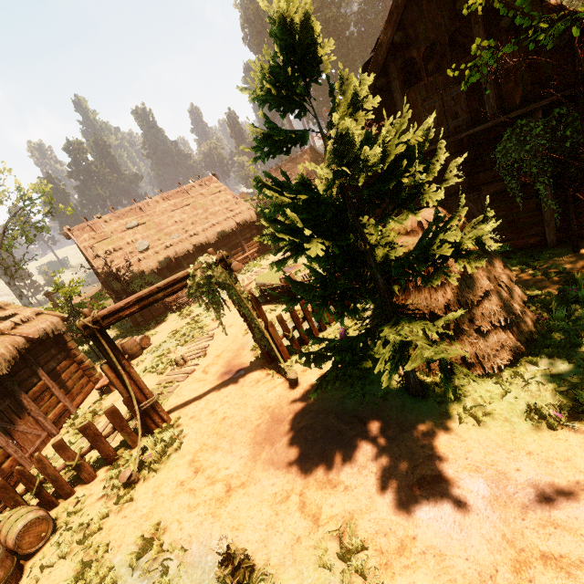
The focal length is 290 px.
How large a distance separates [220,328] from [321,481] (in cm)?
956

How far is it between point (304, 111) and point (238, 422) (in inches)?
267

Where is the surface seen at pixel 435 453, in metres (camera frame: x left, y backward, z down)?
(-2.34, -4.75, 2.62)

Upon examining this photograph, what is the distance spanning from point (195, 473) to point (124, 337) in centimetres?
1553

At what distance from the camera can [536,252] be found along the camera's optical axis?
8.33 m

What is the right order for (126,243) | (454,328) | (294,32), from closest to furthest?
(294,32) < (454,328) < (126,243)

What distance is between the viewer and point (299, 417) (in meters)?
6.42

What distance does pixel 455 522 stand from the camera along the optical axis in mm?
4016

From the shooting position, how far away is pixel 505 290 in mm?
5820

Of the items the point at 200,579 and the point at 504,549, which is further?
the point at 200,579

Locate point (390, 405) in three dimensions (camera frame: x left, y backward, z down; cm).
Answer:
(-193, -573, 223)

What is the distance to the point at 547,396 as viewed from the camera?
4930 mm

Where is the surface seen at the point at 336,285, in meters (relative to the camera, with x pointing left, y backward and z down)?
(-0.67, -4.40, -0.10)

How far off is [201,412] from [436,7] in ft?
40.1

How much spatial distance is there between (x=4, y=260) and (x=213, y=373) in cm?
2422

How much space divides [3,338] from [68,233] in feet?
43.4

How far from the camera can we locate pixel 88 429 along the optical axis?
7266 millimetres

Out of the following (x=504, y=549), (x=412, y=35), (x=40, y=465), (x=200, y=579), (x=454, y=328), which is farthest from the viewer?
(x=412, y=35)

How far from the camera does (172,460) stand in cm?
689

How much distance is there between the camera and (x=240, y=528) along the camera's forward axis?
191 inches

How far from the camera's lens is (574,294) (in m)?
6.34

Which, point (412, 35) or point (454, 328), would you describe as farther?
point (412, 35)
